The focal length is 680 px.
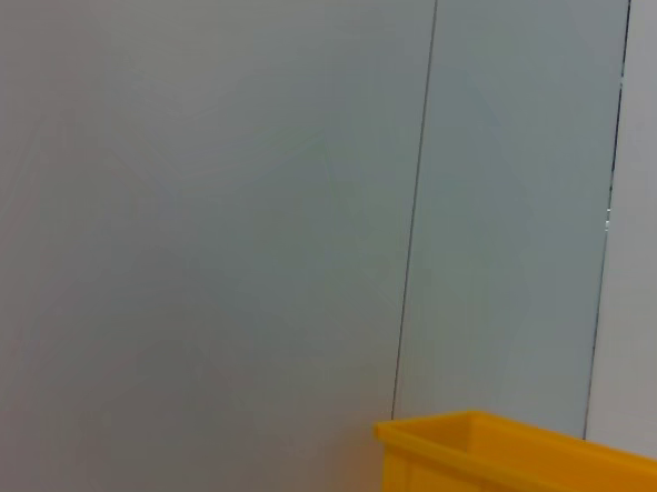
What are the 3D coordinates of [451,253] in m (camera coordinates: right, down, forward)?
(0.118, 0.007, 0.650)

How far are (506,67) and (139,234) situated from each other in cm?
43.8

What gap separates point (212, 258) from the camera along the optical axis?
46.5cm

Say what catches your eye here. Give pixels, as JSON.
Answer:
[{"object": "yellow trash can", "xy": [503, 461]}]

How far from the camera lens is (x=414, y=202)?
23.94 inches

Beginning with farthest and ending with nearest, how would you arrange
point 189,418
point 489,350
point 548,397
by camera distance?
point 548,397, point 489,350, point 189,418

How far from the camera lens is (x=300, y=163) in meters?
0.514

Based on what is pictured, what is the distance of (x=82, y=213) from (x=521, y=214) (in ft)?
1.594

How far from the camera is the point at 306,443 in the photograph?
1.756 ft

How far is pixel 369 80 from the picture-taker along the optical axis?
0.560m

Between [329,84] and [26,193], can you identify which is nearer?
[26,193]

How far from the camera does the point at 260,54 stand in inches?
19.02

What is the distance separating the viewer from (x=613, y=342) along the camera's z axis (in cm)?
87.0

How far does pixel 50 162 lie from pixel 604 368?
734 mm

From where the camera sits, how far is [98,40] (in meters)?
0.401

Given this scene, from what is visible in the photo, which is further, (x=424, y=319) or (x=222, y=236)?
(x=424, y=319)

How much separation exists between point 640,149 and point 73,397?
0.747 metres

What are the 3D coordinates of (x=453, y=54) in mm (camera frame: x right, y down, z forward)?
(115, -177, 633)
